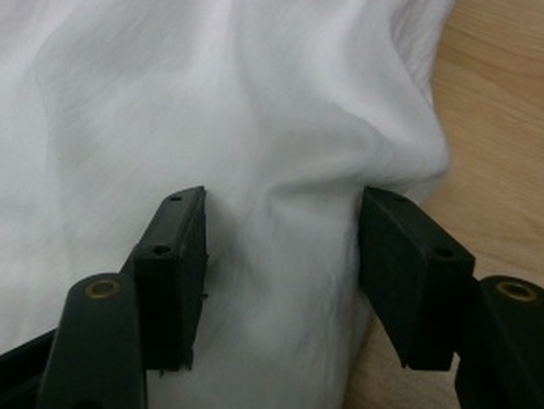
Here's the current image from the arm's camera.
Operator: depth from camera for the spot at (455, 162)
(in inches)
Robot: The depth of the spot at (455, 162) is 5in.
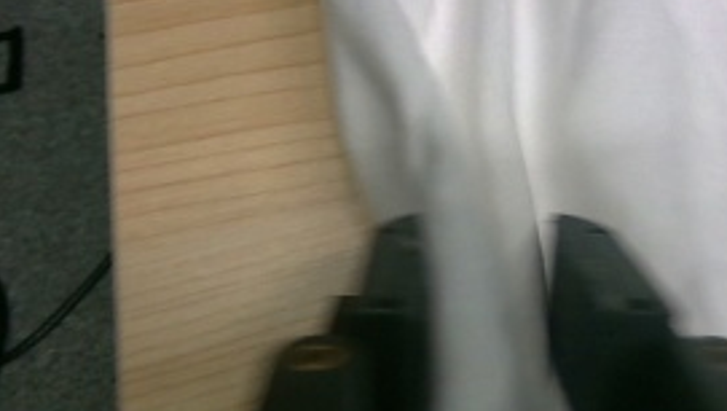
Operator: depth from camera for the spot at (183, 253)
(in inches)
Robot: The depth of the spot at (183, 253) is 5in.
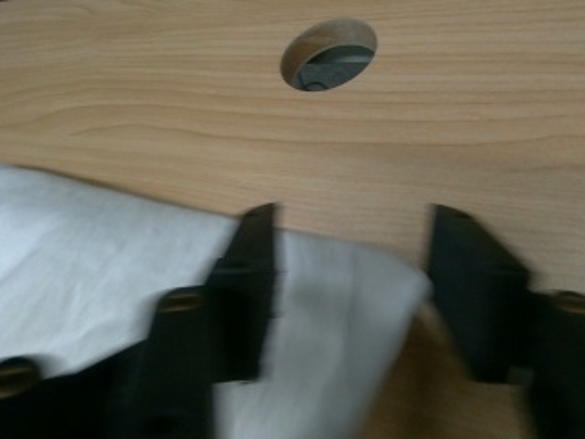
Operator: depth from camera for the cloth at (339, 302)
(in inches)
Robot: The depth of the cloth at (339, 302) is 5in.
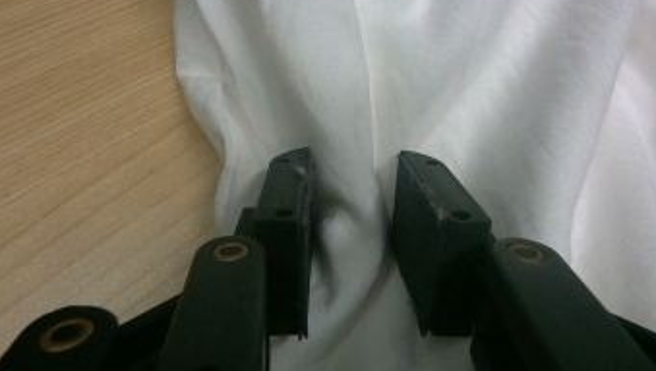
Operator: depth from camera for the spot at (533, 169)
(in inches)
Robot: The depth of the spot at (533, 169) is 5in.
